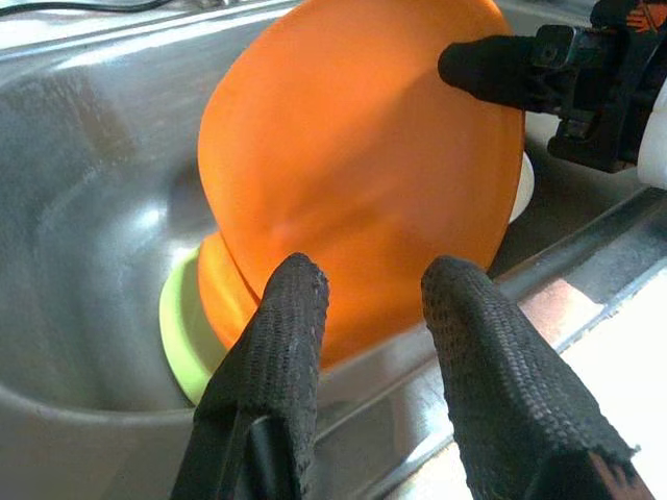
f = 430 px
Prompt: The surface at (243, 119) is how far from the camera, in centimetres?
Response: It's 29.6 cm away.

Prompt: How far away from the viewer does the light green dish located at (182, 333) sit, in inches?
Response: About 12.7 in from the camera.

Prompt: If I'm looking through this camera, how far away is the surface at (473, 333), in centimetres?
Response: I'd estimate 7.1 cm.

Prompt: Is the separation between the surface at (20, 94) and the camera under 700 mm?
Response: yes

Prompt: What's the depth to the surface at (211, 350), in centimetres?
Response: 30.7 cm from the camera.

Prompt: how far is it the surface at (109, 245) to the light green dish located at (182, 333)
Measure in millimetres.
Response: Somewhere around 114 mm.

